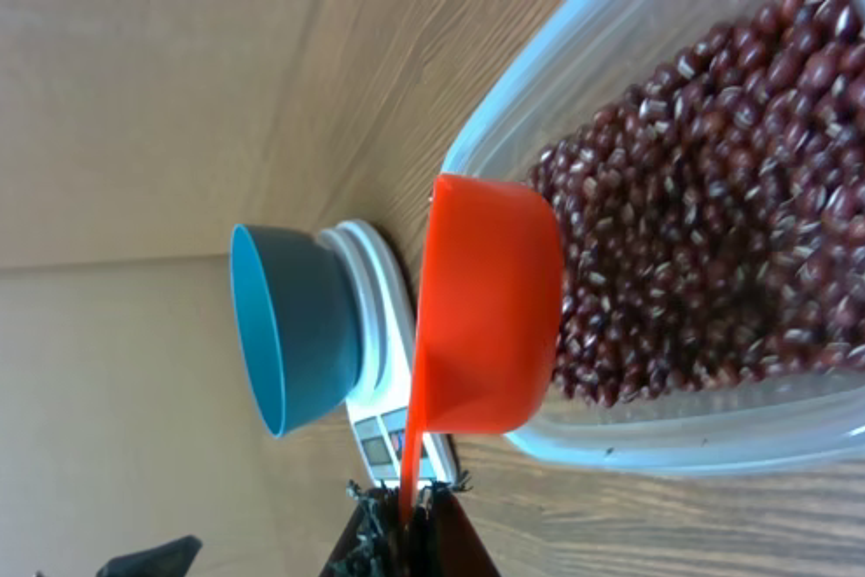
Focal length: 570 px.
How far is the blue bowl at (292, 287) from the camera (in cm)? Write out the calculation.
Real span ≈ 13.6 cm
Edge pixels: (283, 229), (312, 417)
Apparent span = √((312 - 283)² + (417 - 229)²) = 190 px
Depth = focal length × real span / apparent span = 570 × 13.6 / 190 = 40.8 cm
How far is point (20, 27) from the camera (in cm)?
47.4
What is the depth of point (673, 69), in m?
0.16
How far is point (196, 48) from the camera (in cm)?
54.5
